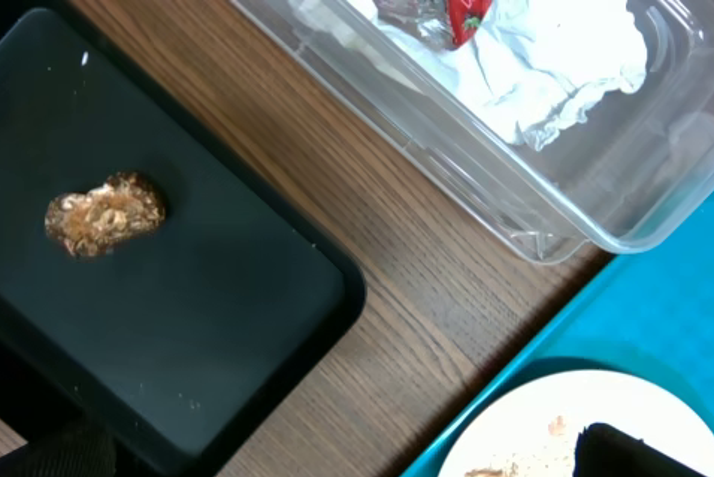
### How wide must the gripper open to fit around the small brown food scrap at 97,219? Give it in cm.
3.1

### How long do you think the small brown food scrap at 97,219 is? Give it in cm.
6.6

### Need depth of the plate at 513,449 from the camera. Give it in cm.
29.7

